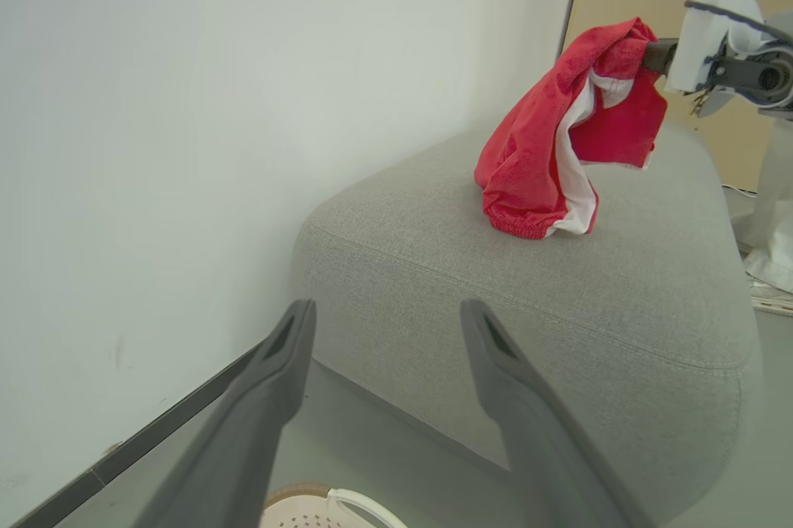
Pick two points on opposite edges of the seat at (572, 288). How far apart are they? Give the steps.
Physical size ≈ 48.4 cm
Opposite edges: (331, 199), (761, 359)
Size in pixels = √((761 − 331)² + (359 − 199)²) = 459 px
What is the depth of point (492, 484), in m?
0.505
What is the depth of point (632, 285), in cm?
33.6
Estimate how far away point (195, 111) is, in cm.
42.6
